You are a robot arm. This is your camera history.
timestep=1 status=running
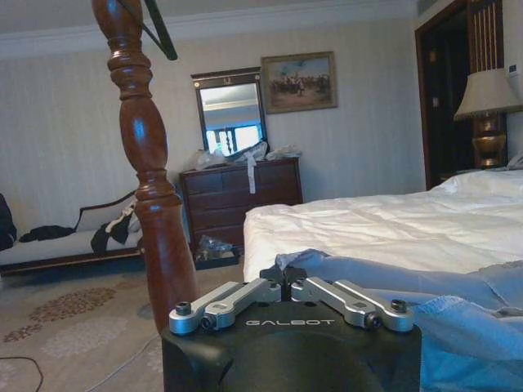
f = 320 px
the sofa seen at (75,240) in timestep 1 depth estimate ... 2.90 m
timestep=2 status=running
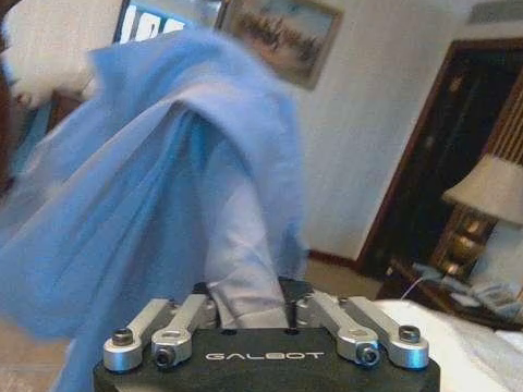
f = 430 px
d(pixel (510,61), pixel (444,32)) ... 0.64 m
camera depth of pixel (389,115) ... 3.67 m
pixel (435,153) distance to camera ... 3.69 m
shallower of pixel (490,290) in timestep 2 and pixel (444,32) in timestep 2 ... Pixel (490,290) in timestep 2
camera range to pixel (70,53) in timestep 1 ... 3.37 m
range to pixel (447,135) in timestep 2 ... 3.66 m
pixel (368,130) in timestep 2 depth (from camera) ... 3.66 m
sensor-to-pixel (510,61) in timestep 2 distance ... 3.11 m
